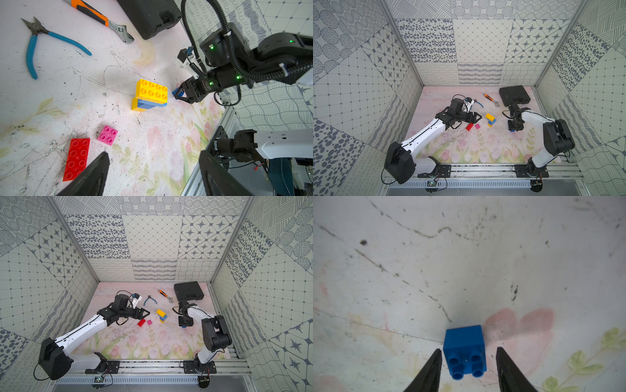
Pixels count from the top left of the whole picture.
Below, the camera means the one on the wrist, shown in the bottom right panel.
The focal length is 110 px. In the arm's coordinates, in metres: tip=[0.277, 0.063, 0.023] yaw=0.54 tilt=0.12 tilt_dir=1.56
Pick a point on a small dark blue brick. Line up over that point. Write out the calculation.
Small dark blue brick: at (464, 353)
Where the gripper would land: (468, 354)
Gap right in the image ≈ -0.004 m
Gap up in the image ≈ 0.007 m
Image right, in the arm's axes = (cos(yaw), sin(yaw)) = (cos(0.54), sin(0.54)) = (0.858, 0.514)
Image up, in the arm's axes = (-sin(yaw), cos(yaw)) = (-0.514, 0.858)
Move = gap right * image right + gap up * image up = -0.004 * (0.858, 0.514) + 0.007 * (-0.514, 0.858) = (-0.007, 0.004) m
Target = tip + move = (0.277, 0.063) + (-0.007, 0.004) = (0.270, 0.067) m
Distance to move = sqrt((-0.007)^2 + 0.004^2) = 0.008 m
Already lined up (within 0.02 m)? 0.008 < 0.02, so yes
